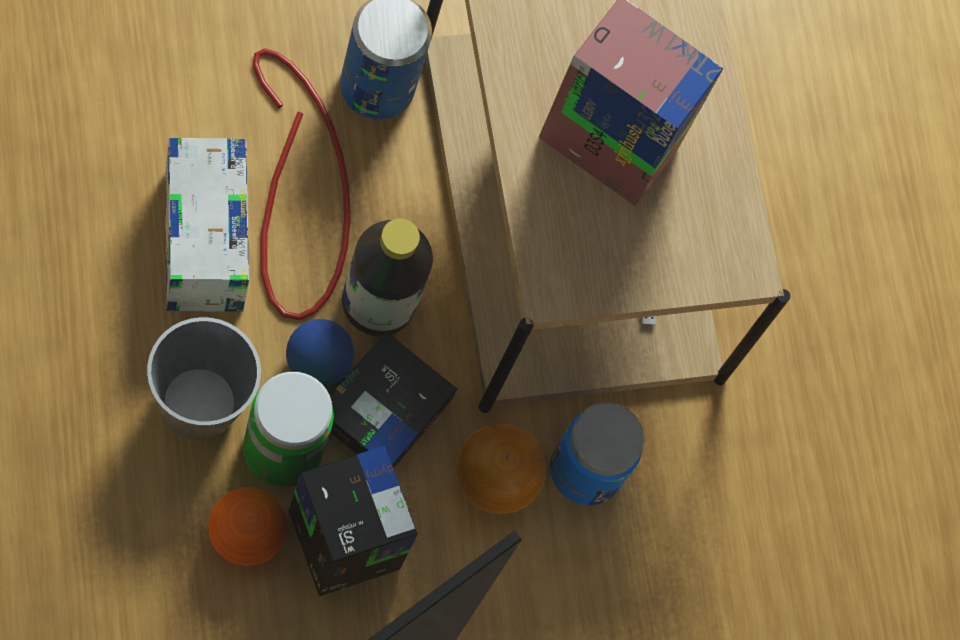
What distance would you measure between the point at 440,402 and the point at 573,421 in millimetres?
118

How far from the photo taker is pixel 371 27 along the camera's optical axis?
2197mm

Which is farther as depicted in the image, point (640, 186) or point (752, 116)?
point (752, 116)

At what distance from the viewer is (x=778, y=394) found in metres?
2.28

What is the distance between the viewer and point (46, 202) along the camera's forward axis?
2.24 meters

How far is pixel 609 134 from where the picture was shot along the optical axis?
200.3 centimetres

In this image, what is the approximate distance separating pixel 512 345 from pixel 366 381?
0.18 m

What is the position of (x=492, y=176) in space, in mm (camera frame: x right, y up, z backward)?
(11, 124, -2286)

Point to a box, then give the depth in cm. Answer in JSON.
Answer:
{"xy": [628, 100], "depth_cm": 194.0}

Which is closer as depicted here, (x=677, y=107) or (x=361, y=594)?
(x=677, y=107)

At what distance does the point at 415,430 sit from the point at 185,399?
7.57 inches

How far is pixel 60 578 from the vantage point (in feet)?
7.00

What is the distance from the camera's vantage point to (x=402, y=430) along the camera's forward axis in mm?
2185

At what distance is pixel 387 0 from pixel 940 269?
1.794 feet

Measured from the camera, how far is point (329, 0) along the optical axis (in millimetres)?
2335

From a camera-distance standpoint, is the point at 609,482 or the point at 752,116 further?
the point at 752,116

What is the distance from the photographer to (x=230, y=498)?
2125 mm

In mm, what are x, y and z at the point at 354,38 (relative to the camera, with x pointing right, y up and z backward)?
(-104, 233, -2198)
